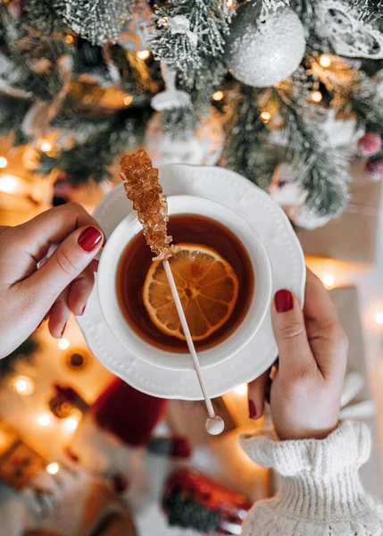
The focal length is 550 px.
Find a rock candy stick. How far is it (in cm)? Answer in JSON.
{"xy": [161, 246], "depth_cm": 31.3}
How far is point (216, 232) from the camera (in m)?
0.36
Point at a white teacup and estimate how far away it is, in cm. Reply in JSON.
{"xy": [242, 328], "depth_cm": 33.9}
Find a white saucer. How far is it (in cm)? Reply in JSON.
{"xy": [280, 279], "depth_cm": 34.5}
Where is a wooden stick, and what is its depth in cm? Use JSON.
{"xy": [212, 414], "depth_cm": 31.2}
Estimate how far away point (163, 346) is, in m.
0.35
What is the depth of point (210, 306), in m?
0.36
